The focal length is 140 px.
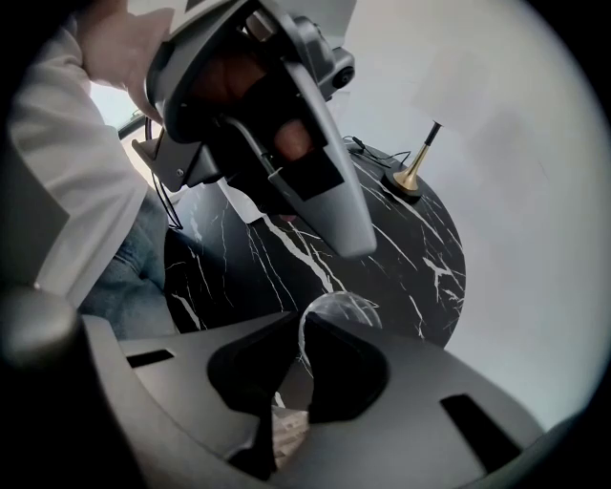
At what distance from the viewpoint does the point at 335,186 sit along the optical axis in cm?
6.1

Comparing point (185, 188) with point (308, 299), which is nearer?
point (308, 299)

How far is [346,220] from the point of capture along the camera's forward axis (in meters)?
0.07

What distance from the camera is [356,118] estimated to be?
1.709 ft

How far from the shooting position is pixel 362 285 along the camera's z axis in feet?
0.76

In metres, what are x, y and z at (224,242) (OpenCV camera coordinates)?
(-0.160, -0.002, 0.259)

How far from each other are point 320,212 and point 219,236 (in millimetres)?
266

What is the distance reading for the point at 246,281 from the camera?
0.22 m

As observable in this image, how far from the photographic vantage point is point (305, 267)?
0.24 meters

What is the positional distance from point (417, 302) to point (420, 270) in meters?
0.07

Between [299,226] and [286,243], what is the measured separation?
4.4 centimetres

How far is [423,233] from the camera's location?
11.60 inches

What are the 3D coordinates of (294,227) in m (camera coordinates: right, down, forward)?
(-0.025, -0.030, 0.283)

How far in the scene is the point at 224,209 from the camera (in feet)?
0.99

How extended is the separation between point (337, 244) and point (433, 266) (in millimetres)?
307

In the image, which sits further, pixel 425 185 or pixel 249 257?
pixel 425 185

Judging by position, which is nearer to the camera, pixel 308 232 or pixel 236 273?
pixel 236 273

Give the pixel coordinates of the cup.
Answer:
(335,307)
